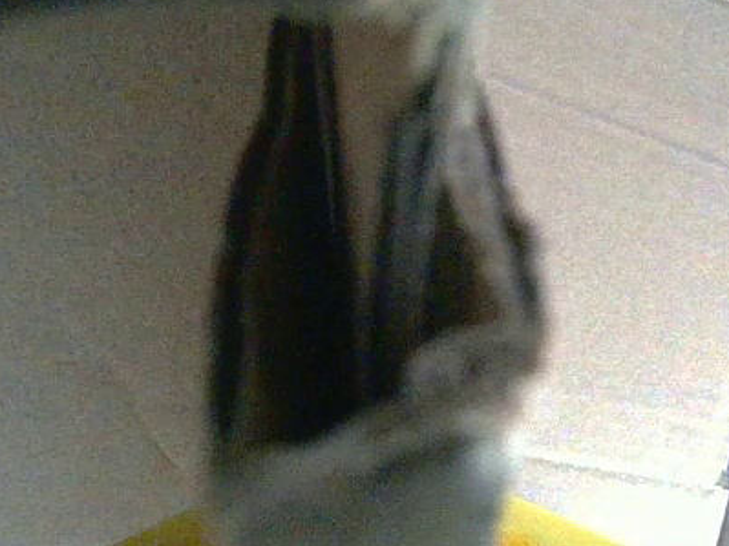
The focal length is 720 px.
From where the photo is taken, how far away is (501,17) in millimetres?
227

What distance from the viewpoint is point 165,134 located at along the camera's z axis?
0.585ft

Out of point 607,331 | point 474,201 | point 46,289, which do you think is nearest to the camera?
point 46,289

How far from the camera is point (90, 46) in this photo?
0.17 m

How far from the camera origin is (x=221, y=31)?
17.9cm

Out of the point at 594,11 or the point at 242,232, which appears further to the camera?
the point at 594,11

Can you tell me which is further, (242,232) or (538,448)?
(538,448)

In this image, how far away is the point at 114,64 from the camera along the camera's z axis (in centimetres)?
17.1

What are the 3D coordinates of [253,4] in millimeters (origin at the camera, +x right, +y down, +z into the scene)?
(-29, -70, 182)

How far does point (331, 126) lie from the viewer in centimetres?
19.6

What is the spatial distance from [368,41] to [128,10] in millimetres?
67

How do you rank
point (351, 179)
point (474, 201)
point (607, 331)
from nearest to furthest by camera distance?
point (351, 179) < point (474, 201) < point (607, 331)

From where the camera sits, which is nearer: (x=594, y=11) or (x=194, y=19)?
(x=194, y=19)

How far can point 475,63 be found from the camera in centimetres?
22.1

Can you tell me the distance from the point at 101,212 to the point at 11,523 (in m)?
0.08

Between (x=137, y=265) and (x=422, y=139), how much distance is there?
0.09m

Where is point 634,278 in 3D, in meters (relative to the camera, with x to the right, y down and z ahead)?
(0.095, 0.002, 0.252)

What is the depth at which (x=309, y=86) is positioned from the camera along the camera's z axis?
0.629ft

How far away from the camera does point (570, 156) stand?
24.0 centimetres

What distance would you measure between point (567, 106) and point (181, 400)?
6.10 inches

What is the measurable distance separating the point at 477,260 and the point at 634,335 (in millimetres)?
68

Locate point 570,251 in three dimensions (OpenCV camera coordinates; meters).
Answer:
(0.070, -0.008, 0.242)

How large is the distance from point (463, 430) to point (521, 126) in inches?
3.90
